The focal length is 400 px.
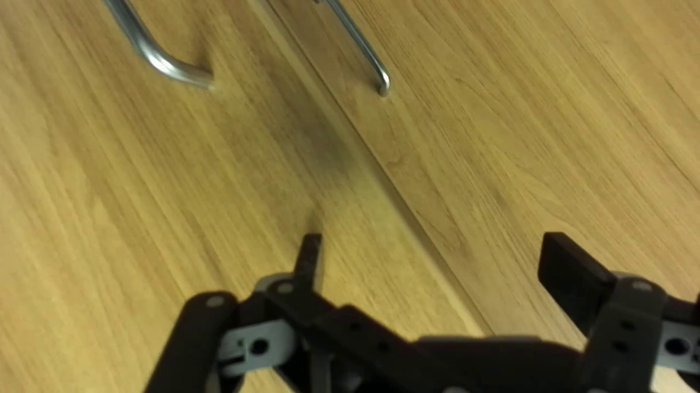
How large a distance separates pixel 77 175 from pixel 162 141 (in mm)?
71

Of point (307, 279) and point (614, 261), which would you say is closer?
point (307, 279)

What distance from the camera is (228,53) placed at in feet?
1.106

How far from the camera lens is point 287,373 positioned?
11.3 cm

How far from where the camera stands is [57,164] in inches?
12.68

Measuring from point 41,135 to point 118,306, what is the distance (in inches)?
6.05

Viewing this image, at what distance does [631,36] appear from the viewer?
0.349 meters

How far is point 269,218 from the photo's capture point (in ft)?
1.048

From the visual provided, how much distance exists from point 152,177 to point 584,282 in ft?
1.012

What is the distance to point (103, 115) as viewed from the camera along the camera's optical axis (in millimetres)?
328

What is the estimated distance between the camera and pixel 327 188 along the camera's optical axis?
1.060 feet

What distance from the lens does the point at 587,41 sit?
13.66 inches

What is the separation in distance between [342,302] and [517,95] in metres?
0.224

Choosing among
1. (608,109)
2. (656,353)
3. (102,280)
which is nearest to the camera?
(656,353)

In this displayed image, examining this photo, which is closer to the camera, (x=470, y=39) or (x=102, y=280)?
(x=102, y=280)

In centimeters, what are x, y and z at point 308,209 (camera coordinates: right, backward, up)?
(-3.4, -32.0, -1.0)

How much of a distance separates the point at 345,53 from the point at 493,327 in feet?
0.828

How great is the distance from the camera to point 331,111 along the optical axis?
33.3 centimetres

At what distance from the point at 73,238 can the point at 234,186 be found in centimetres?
13.1

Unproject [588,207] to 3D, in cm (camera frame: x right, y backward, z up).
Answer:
(19.1, -32.4, -0.8)

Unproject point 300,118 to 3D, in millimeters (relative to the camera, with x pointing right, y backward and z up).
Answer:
(-42, -332, 66)

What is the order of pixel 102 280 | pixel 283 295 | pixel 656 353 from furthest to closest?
pixel 102 280 → pixel 283 295 → pixel 656 353
